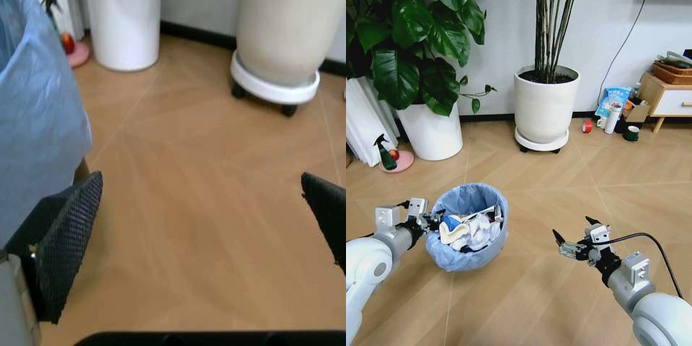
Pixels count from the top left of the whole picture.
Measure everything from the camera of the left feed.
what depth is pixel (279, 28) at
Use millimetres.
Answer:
~837 mm.
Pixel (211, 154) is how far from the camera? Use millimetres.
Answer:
~842 mm.
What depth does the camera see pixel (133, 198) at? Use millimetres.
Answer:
~703 mm.
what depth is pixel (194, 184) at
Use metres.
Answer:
~0.748 m.
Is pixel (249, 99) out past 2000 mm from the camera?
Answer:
Nope.
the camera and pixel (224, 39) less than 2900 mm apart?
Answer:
Yep.
